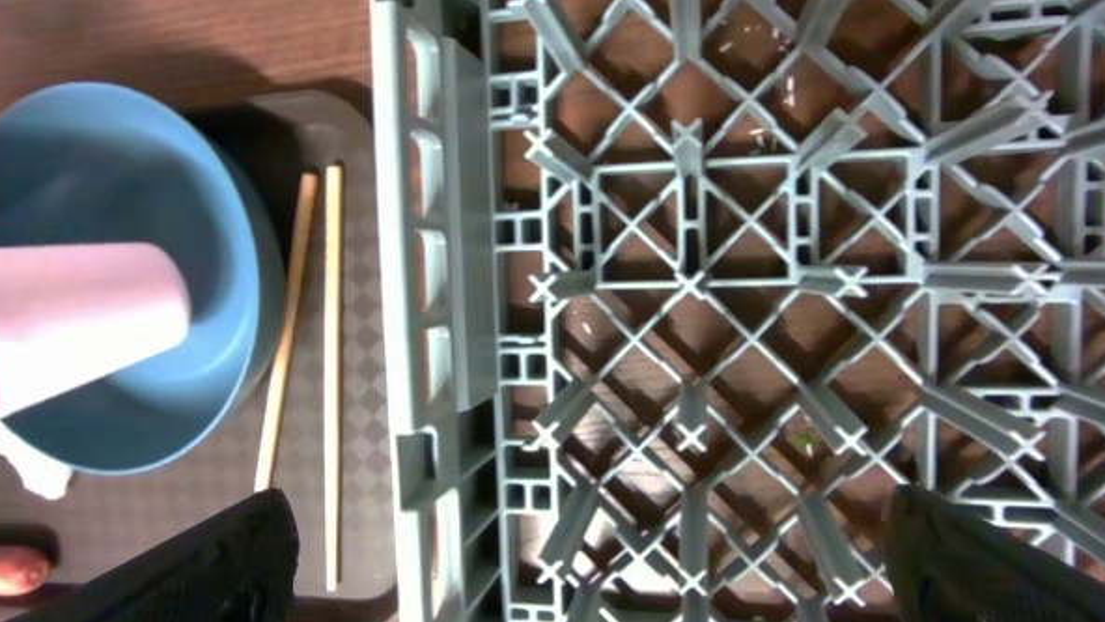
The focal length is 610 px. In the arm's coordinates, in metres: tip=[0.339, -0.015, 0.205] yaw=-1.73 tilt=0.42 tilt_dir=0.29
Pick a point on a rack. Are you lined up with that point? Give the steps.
Rack: pixel (734, 303)
Going straight down, the gripper lands at: (656, 369)
Gap right in the picture ≈ 0.036 m
Gap up in the picture ≈ 0.031 m
Picture right, in the arm's axes = (cos(yaw), sin(yaw)) = (cos(-1.73), sin(-1.73)) = (-0.159, -0.987)
Picture up, in the arm's axes = (-sin(yaw), cos(yaw)) = (0.987, -0.159)
Move = gap right × picture right + gap up × picture up = 0.036 × (-0.159, -0.987) + 0.031 × (0.987, -0.159) = (0.025, -0.040) m
Target = tip + move = (0.339, -0.015) + (0.025, -0.040) = (0.364, -0.055) m
Distance to move = √(0.025² + (-0.040)²) = 0.047 m
Lined up (within 0.02 m)? 0.047 ≥ 0.02, so no
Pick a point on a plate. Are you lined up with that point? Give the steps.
Plate: pixel (153, 189)
Going straight down, the gripper lands at: (656, 369)
Gap right in the picture ≈ -0.293 m
Gap up in the picture ≈ 0.093 m
Picture right, in the arm's axes = (cos(yaw), sin(yaw)) = (cos(-1.73), sin(-1.73)) = (-0.159, -0.987)
Picture up, in the arm's axes = (-sin(yaw), cos(yaw)) = (0.987, -0.159)
Move = gap right × picture right + gap up × picture up = -0.293 × (-0.159, -0.987) + 0.093 × (0.987, -0.159) = (0.138, 0.274) m
Target = tip + move = (0.339, -0.015) + (0.138, 0.274) = (0.477, 0.259) m
Distance to move = √(0.138² + 0.274²) = 0.307 m
Lined up (within 0.02 m)? 0.307 ≥ 0.02, so no
